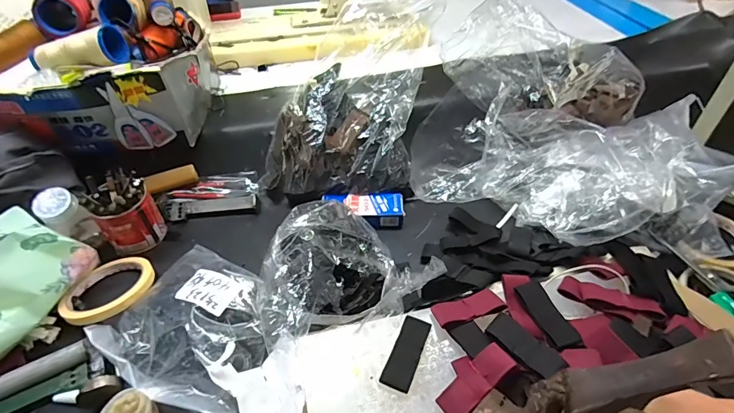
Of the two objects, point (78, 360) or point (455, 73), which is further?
point (455, 73)

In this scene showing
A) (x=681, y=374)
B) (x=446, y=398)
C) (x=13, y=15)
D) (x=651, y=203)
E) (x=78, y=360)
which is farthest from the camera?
(x=13, y=15)

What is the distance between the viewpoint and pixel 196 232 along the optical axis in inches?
20.91

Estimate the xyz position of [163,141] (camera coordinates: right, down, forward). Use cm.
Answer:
(-25.9, -8.2, 52.1)

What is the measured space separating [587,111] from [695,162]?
14.2 cm

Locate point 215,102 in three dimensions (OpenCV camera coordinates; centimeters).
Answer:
(-22.8, -15.7, 61.9)

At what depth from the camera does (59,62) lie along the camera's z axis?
0.469 metres

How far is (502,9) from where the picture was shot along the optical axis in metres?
0.601

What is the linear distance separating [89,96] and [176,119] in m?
0.090

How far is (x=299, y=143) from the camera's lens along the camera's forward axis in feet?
1.742

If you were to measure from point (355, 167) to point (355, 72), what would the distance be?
20.5 cm

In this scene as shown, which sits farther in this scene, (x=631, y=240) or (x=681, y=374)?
(x=631, y=240)

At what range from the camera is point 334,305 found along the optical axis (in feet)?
1.252

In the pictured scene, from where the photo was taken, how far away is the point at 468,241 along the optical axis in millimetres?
485

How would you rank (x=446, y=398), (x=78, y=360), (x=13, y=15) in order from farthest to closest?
1. (x=13, y=15)
2. (x=78, y=360)
3. (x=446, y=398)

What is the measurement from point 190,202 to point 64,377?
0.777 ft

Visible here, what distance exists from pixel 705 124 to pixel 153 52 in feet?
2.394

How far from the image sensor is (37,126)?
1.560ft

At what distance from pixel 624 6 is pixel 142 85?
3.081 feet

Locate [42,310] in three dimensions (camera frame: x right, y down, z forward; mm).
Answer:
(-325, 105, 410)

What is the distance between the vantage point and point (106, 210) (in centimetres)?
44.8

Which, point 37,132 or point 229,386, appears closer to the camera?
point 229,386

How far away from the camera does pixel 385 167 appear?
20.93 inches
